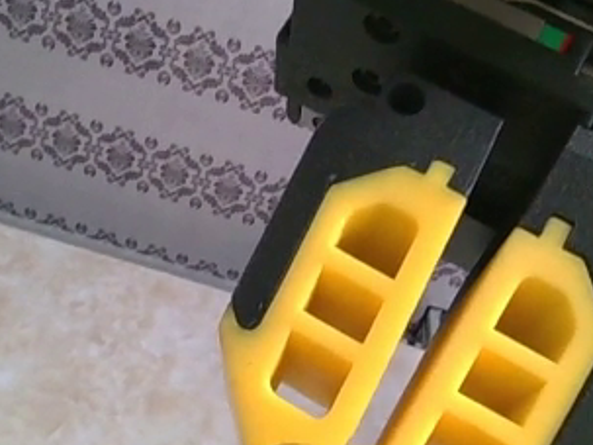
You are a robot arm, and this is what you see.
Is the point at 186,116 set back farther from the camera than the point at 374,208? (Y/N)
Y

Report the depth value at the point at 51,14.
29.4 in

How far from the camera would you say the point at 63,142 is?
32.5 in

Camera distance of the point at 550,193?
4.8 in

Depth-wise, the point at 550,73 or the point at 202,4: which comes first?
the point at 550,73

